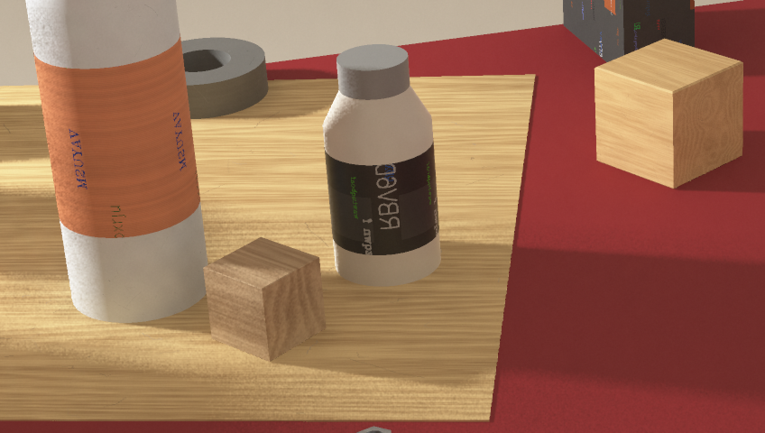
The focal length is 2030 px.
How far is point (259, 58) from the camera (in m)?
1.07
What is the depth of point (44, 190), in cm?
98.0
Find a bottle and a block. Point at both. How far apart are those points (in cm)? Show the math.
Bottle: at (381, 171), depth: about 84.2 cm
Block: at (668, 112), depth: about 91.8 cm
Offset in the image plane: about 13.4 cm
Depth offset = 91.8 - 84.2 = 7.6 cm
Distance = sqrt(offset in the image plane^2 + depth offset^2) = sqrt(13.4^2 + 7.6^2) = 15.4 cm
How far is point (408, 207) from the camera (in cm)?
85.2
